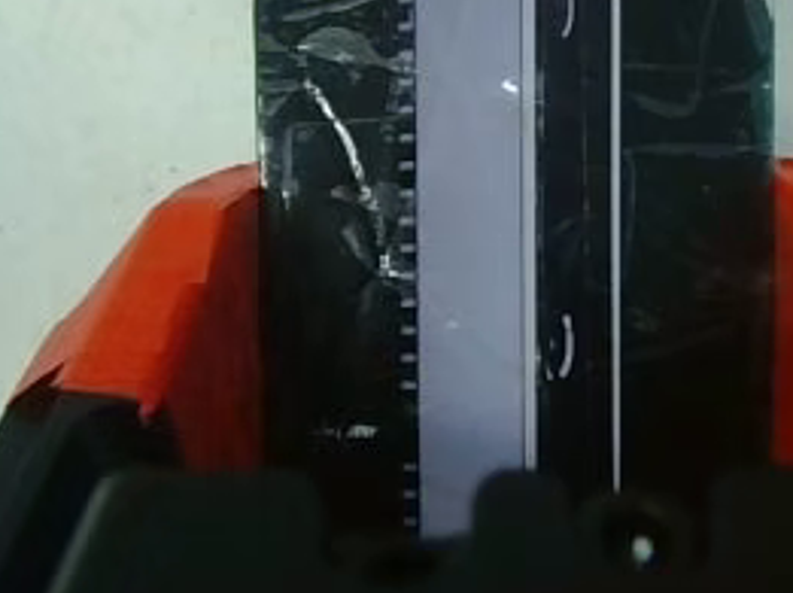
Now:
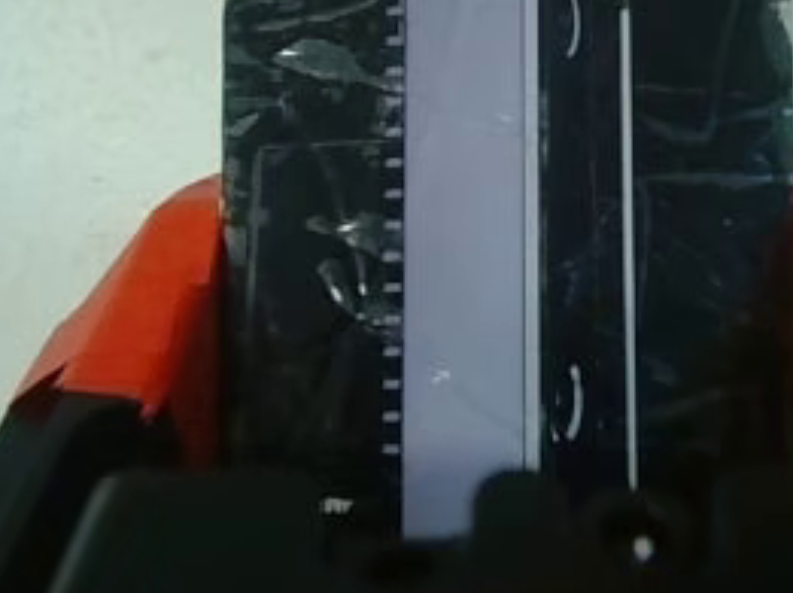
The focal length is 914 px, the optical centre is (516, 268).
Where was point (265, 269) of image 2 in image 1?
moved
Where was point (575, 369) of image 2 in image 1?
moved
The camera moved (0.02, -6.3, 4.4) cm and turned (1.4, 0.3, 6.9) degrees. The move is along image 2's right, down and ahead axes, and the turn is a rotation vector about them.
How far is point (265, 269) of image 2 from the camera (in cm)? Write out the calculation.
Match in image 1: it moved, so can't triangulate
Depth ≈ 10.1 cm
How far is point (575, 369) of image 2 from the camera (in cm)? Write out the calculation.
Match in image 1: it moved, so can't triangulate
Depth ≈ 9.8 cm
